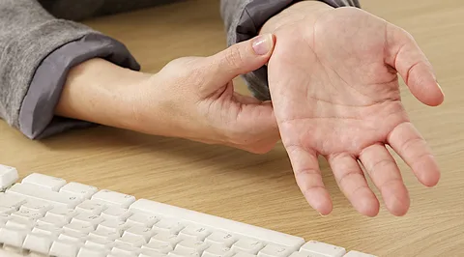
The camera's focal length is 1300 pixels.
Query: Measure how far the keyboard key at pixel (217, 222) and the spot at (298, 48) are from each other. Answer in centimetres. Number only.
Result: 13.2
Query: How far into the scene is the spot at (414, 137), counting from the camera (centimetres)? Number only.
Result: 78.1
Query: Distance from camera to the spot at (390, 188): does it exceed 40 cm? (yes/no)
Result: yes
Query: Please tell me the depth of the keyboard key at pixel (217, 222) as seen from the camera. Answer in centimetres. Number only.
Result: 81.2
